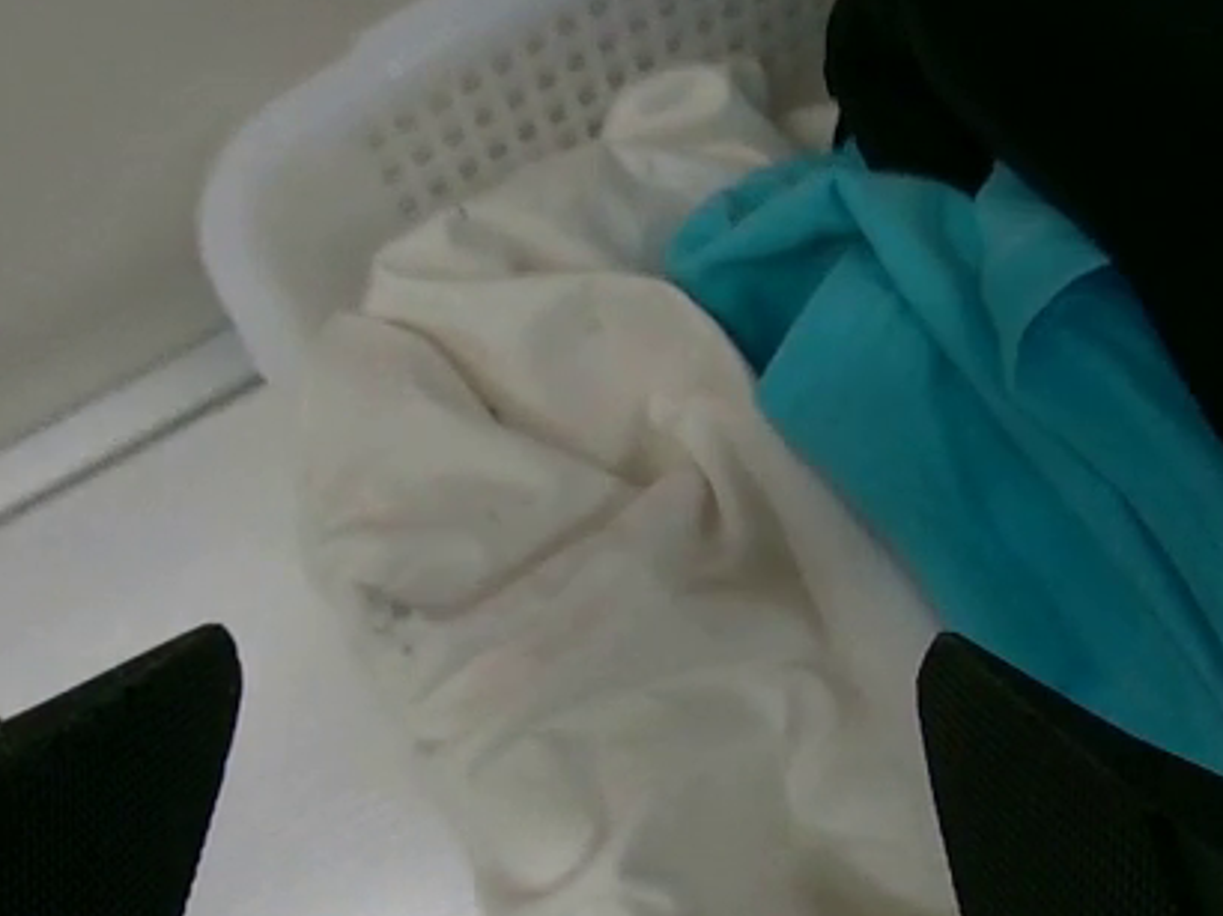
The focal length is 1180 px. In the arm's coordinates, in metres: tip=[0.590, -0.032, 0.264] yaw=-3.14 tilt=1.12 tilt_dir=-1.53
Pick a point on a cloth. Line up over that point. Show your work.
Cloth: pixel (636, 640)
Spot straight below the gripper: (646, 723)
Offset right in the image ≈ -0.002 m
Offset up in the image ≈ 0.019 m
Image right, in the arm's axes = (cos(yaw), sin(yaw)) = (cos(-3.14), sin(-3.14)) = (-1.000, -0.002)
Image up, in the arm's axes = (-sin(yaw), cos(yaw)) = (0.002, -1.000)
Move = offset right · image right + offset up · image up = -0.002 · (-1.000, -0.002) + 0.019 · (0.002, -1.000) = (0.002, -0.019) m
New position = tip + move = (0.590, -0.032) + (0.002, -0.019) = (0.592, -0.051) m
Length of the move = √(0.002² + (-0.019)²) = 0.019 m
Lined up already (within 0.02 m)? 0.019 < 0.02, so yes
